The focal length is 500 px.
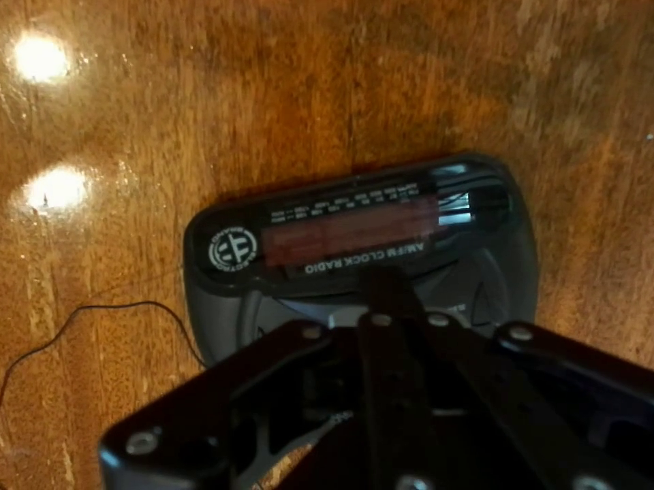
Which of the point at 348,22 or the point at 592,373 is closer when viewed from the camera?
the point at 592,373

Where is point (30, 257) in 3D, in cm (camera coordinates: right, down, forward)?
(-12.9, 0.5, 20.7)

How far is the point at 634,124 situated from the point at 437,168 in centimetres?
9.2

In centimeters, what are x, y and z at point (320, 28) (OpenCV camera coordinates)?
(-0.3, -8.2, 18.9)

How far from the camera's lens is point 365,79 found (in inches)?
7.77

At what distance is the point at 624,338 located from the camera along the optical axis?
25.5 cm

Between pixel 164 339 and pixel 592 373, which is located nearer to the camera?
pixel 592 373

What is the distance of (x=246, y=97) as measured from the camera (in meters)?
0.19

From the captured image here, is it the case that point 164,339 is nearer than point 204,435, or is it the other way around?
point 204,435

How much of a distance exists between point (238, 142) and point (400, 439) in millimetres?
149

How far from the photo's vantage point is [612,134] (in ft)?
0.72

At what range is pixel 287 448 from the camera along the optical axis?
0.11m

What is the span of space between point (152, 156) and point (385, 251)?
10.1 centimetres

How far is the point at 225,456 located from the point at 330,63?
0.15m

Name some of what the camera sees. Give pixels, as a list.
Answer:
- display window [351, 235]
- pale strip [347, 316]

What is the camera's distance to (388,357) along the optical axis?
107mm

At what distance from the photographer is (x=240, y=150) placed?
0.20 metres

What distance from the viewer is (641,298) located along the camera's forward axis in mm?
248
